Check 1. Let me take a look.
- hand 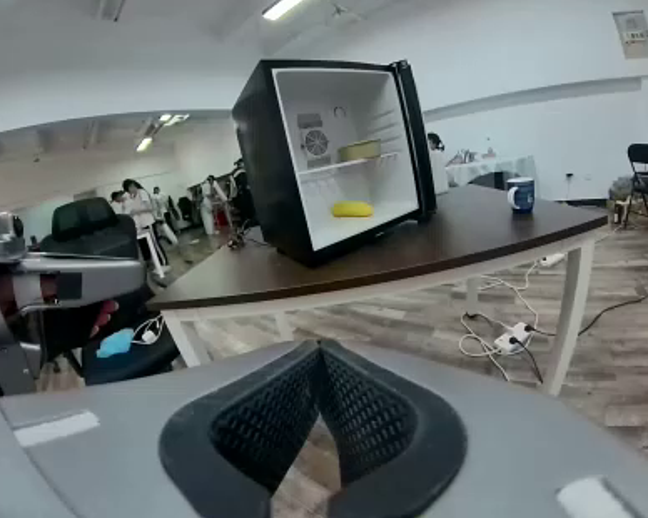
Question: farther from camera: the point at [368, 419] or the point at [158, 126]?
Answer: The point at [158, 126] is further.

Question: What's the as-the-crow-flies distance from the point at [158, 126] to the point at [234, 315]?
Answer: 18.9 feet

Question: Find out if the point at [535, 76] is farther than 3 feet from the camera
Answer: Yes

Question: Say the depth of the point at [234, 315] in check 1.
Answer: 2.0 feet.

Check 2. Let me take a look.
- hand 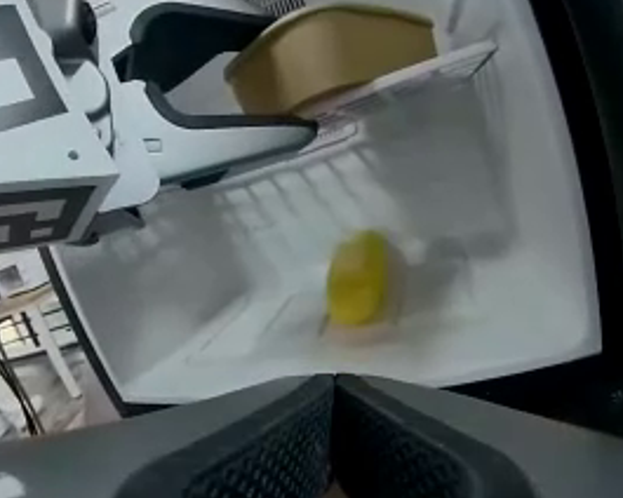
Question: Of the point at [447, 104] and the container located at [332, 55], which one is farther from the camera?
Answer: The point at [447, 104] sits farther back.

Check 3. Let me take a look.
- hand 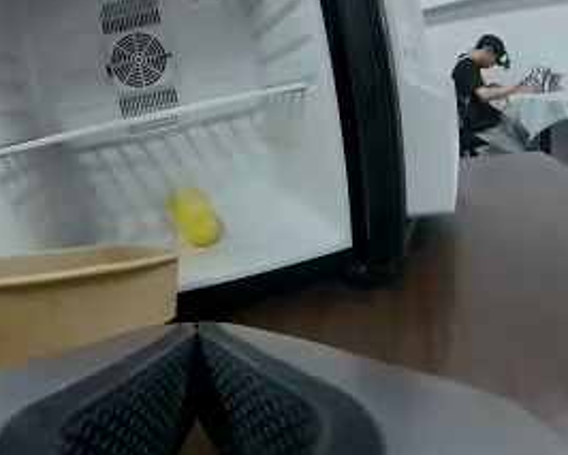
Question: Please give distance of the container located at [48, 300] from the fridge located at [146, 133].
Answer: My estimate is 1.2 feet.

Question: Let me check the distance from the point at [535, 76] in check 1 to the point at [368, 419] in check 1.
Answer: ~12.4 feet

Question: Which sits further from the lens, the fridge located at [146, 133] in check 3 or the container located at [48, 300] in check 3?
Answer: I think the fridge.

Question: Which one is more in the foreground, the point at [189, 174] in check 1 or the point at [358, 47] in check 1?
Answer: Closer: the point at [358, 47] in check 1

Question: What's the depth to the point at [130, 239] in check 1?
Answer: Depth: 3.9 feet.

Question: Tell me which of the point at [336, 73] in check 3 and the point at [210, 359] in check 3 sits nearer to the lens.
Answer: The point at [210, 359] in check 3, it seems.

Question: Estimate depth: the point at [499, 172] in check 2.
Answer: Roughly 0.9 feet.

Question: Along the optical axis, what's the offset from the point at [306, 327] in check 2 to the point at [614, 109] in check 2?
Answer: -0.7 feet, approximately.

